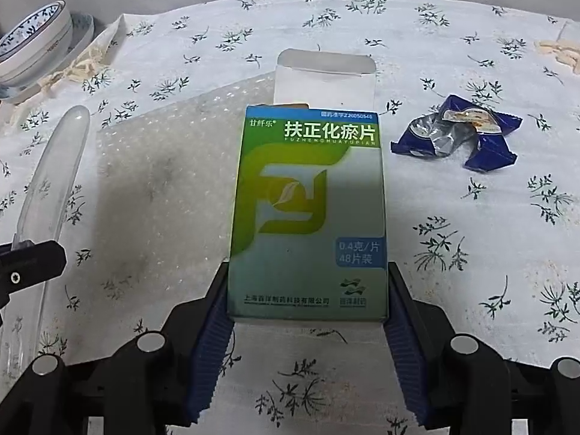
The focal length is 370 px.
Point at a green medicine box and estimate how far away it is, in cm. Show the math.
Pixel: (310, 209)
Opposite edges: (234, 211), (384, 216)
Span in pixels = √((384 − 234)² + (216 − 211)²) = 150 px
Real span ≈ 4.7 cm
Distance from the camera = focal length × real span ÷ span in pixels = 370 × 4.7 ÷ 150 = 11.6 cm
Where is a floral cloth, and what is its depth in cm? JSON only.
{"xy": [577, 250], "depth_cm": 21.6}
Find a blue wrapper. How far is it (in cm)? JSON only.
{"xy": [438, 133], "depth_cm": 27.6}
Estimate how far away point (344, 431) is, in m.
0.178
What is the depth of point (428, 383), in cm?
6.4
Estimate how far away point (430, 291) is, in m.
0.221
